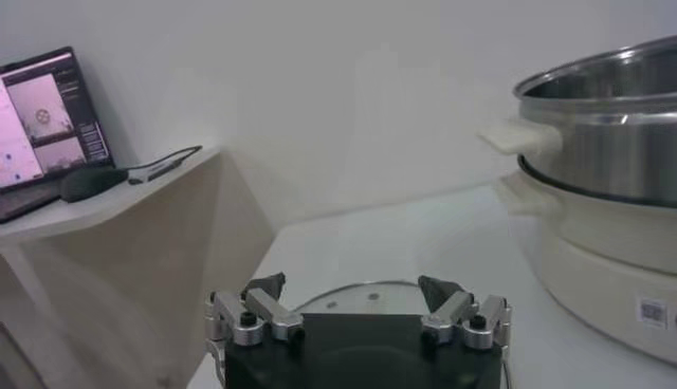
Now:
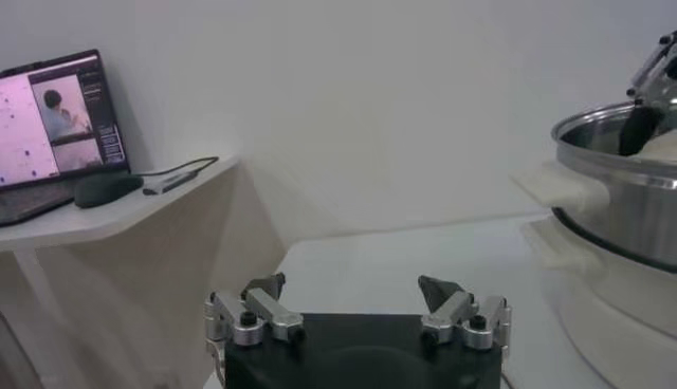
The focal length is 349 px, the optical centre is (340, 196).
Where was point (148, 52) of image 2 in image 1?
[123, 46]
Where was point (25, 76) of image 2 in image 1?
[0, 79]
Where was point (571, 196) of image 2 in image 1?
[529, 142]
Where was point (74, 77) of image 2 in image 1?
[49, 76]
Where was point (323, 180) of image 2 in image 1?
[306, 162]
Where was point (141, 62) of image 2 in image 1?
[116, 57]
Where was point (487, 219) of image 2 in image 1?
[467, 188]
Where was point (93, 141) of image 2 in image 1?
[75, 139]
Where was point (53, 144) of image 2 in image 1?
[34, 145]
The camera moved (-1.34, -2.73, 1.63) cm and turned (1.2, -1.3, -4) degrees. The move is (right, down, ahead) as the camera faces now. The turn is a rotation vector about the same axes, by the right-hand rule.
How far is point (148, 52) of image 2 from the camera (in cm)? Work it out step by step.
Same point in image 1: (123, 46)
Lens distortion: small
Corrected for the turn = (123, 46) rotated by (-1.2, 1.3, 4) degrees = (146, 42)
Disparity in y = 42 − 52 = -10 px
Pixels from centre = 42 − 196 = -154 px
Depth = (focal length × move down − pixels from centre × move ahead) ÷ disparity = (349 × (-2.73) − (-154) × 1.63) ÷ (-10) = (-952.77 − (-251.02)) ÷ (-10) = -701.75 ÷ (-10) = 70.2 cm
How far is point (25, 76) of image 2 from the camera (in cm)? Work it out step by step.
Same point in image 1: (0, 79)
Lens distortion: small
Corrected for the turn = (0, 79) rotated by (-1.2, 1.3, 4) degrees = (26, 67)
Disparity in y = 67 − 76 = -9 px, too small to triangulate
Depth ≈ 75.6 cm
